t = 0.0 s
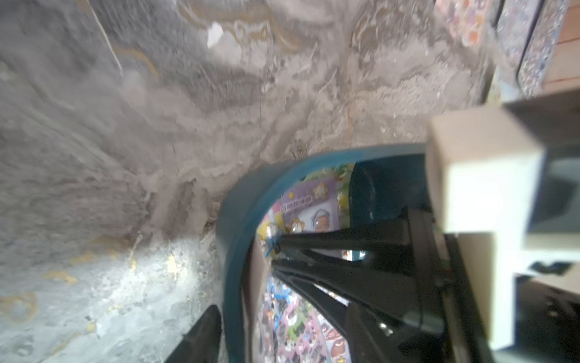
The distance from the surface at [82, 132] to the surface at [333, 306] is 15.5 cm.
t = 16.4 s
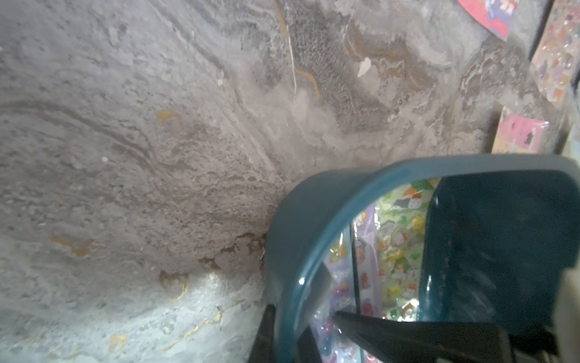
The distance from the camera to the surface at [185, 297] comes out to 10.7 cm.
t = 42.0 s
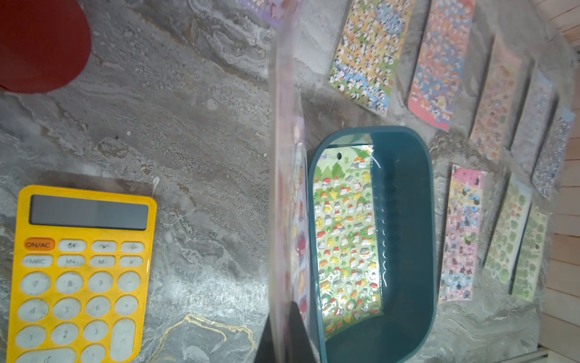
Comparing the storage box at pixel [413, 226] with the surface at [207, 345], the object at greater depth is the storage box at pixel [413, 226].
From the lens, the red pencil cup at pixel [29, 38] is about 15.9 cm away.
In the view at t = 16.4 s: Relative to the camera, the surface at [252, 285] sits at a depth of 12.3 cm.
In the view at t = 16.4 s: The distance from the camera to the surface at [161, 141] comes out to 9.3 cm.
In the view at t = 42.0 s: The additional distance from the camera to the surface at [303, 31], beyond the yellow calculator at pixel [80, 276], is 9.1 cm.
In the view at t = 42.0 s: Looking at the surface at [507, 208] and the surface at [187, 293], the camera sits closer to the surface at [187, 293].
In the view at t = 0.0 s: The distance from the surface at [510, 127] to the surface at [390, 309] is 8.6 cm.
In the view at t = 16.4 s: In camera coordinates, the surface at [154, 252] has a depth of 9.8 cm.
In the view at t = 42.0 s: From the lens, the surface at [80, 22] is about 17.2 cm away.
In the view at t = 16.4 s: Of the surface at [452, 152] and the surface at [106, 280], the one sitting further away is the surface at [452, 152].
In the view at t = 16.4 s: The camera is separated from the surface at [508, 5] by 18.0 cm.
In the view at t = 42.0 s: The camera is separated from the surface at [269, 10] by 23.7 cm.
